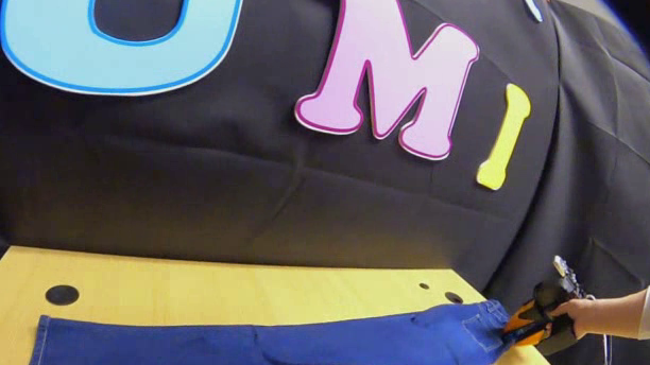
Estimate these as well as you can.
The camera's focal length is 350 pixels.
- point (115, 48) compared to point (37, 255), nearer: Point (115, 48).
- point (301, 71) compared to point (266, 278), nearer: Point (301, 71).
- point (219, 148) compared to point (433, 350), nearer: Point (219, 148).
